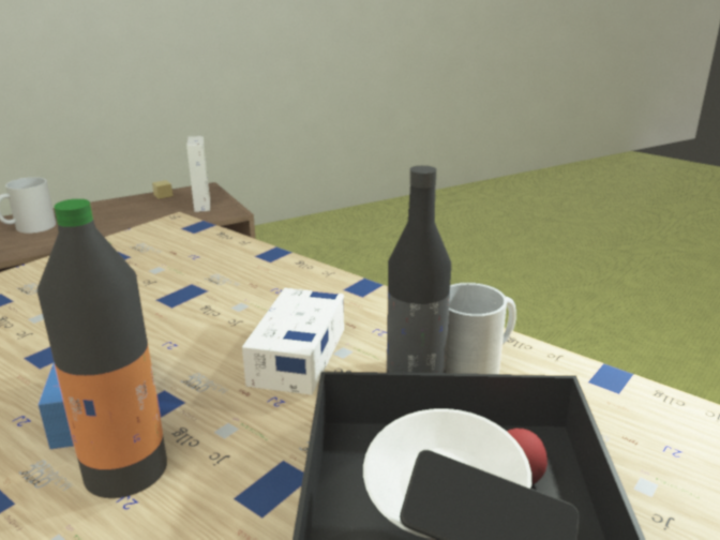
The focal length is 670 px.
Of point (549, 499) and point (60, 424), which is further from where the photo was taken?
point (60, 424)

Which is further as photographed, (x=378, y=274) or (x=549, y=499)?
(x=378, y=274)

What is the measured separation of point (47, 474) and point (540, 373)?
24.23 inches

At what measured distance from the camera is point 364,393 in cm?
79.6

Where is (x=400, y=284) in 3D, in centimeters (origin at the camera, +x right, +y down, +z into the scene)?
(4.7, 1.7, 77.8)

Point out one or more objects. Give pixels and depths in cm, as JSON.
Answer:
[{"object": "bottle", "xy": [419, 285], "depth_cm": 76.9}, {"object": "phone", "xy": [480, 505], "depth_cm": 58.1}, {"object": "mug", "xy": [477, 332], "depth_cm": 83.9}]

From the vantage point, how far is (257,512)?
69.5 centimetres

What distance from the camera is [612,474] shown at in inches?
24.93

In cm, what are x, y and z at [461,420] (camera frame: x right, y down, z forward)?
(10.5, 15.7, 69.4)

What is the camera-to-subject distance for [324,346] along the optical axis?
35.81 inches

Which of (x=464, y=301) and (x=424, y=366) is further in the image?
(x=464, y=301)

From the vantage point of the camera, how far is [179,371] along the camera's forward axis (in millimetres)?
925

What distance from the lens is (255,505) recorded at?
70.4cm

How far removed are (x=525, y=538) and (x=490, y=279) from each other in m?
2.387

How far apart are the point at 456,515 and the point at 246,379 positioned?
396 millimetres

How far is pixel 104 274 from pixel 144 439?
0.189m

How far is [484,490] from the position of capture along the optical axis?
1.937ft

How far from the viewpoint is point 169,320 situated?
1.047 m
